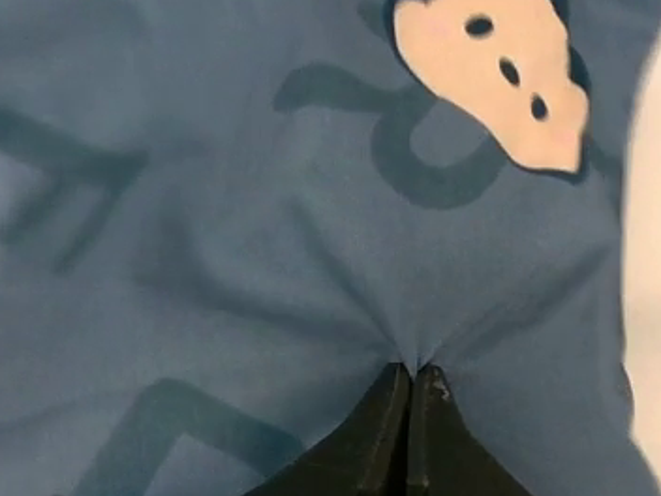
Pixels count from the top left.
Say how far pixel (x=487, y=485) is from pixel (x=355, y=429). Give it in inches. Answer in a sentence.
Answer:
The real-world distance between pixel (x=487, y=485) and pixel (x=355, y=429) is approximately 1.1 inches.
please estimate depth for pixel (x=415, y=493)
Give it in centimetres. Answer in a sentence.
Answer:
Measured from the camera, pixel (x=415, y=493) is 8.1 centimetres away.
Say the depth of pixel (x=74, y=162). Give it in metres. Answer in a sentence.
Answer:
Pixel (x=74, y=162) lies at roughly 0.285 metres from the camera.
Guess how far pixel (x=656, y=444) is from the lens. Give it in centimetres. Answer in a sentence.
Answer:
From where the picture was taken, pixel (x=656, y=444) is about 43.4 centimetres away.
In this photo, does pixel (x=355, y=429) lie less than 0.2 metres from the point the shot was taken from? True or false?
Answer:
true
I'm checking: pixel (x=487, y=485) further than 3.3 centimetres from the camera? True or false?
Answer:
true
